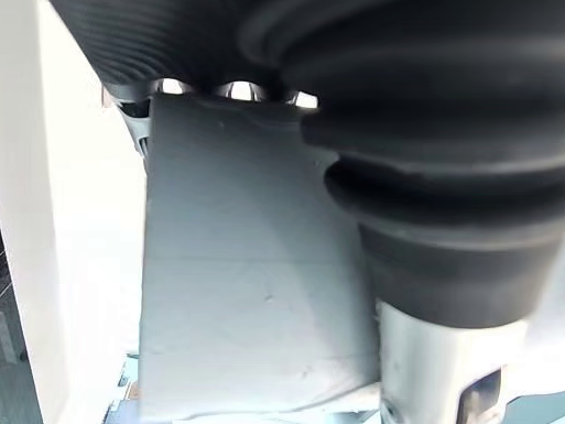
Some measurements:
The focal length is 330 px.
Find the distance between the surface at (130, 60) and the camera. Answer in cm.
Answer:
7.9
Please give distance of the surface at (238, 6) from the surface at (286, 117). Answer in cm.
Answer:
2.8
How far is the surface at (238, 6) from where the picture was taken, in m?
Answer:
0.062
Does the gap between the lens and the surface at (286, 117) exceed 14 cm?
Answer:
No.
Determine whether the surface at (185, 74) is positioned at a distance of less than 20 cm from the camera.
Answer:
Yes.
